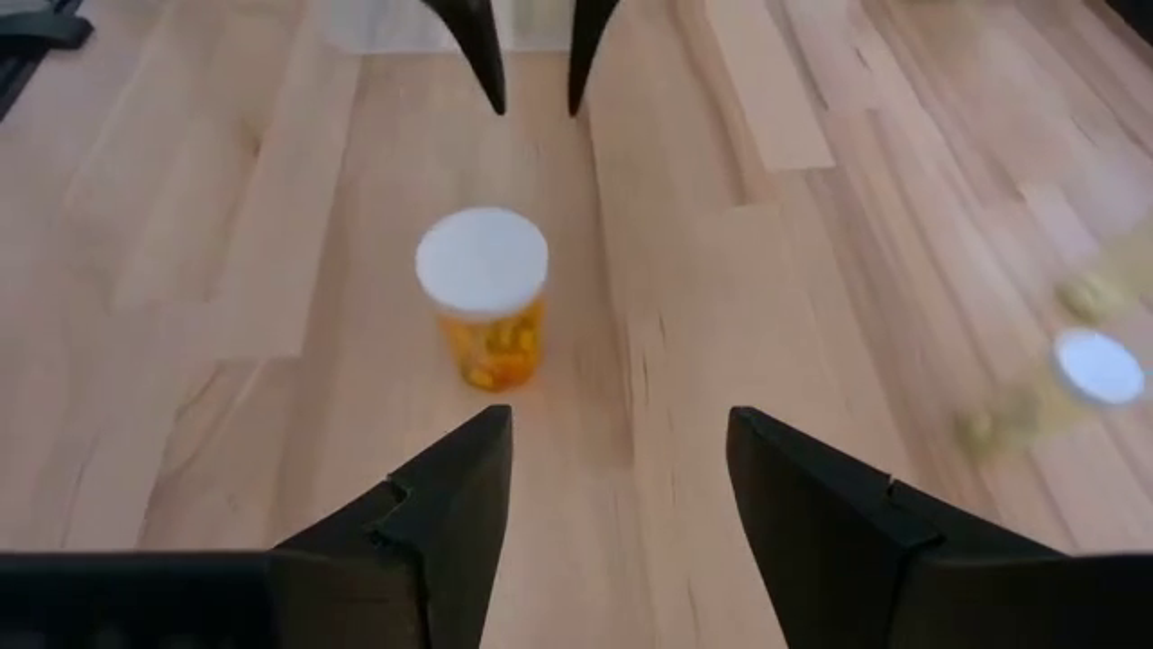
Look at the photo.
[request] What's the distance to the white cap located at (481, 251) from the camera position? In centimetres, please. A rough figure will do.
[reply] Roughly 20 cm.
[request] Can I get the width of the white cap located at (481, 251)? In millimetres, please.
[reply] Roughly 44 mm.
